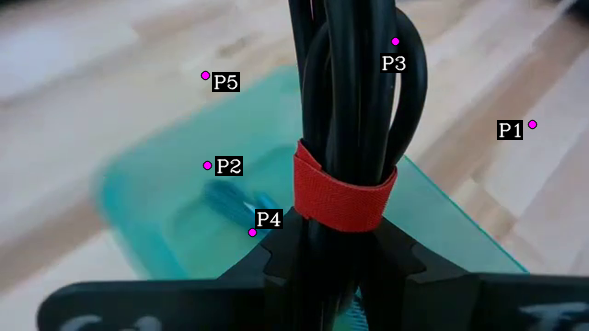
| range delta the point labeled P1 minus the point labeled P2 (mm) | 53 |
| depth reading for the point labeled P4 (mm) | 189 |
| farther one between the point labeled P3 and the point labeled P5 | point labeled P5 |
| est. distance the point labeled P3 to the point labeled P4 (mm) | 152 |
